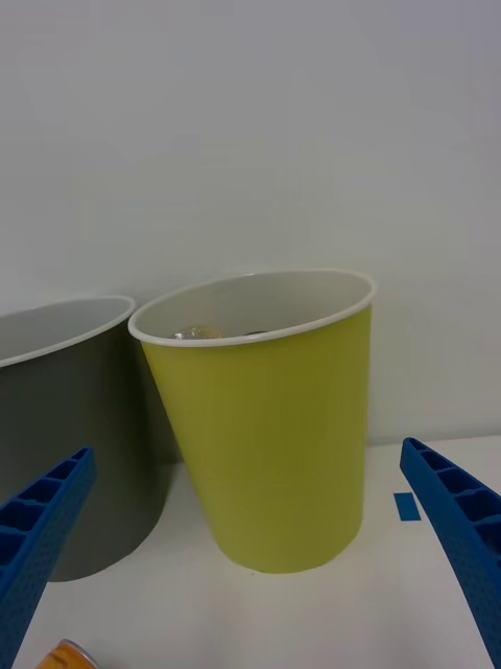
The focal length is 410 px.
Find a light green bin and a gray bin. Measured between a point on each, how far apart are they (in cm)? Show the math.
Light green bin: at (272, 439), depth ≈ 29.6 cm
Gray bin: at (72, 439), depth ≈ 33.8 cm
Gap in the image plane ≈ 16.4 cm
Depth gap = 33.8 - 29.6 = 4.2 cm
Distance = √(gap in the image plane² + depth gap²) = √(16.4² + 4.2²) = 16.9 cm
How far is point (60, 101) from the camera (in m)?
0.399
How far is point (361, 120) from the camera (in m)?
0.383
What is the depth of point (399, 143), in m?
0.387
